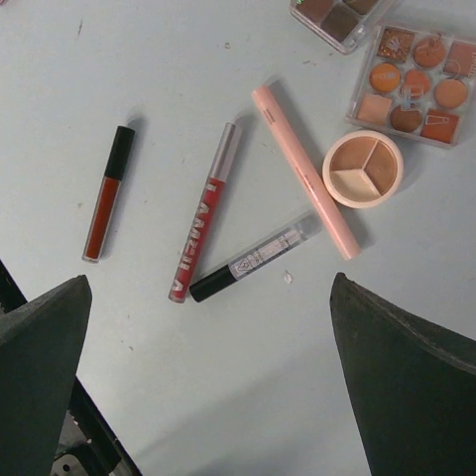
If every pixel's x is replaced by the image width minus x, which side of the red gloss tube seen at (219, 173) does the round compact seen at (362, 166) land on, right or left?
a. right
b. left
b.
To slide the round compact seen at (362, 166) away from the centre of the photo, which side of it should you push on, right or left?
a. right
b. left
b.
